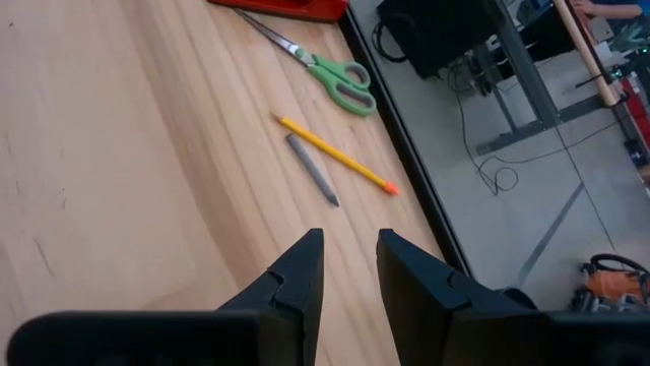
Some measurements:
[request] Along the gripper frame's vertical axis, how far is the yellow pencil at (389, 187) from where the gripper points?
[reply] 3.4 inches down
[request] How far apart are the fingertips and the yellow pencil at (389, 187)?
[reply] Roughly 11.8 inches
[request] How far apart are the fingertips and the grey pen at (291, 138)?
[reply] Roughly 9.4 inches
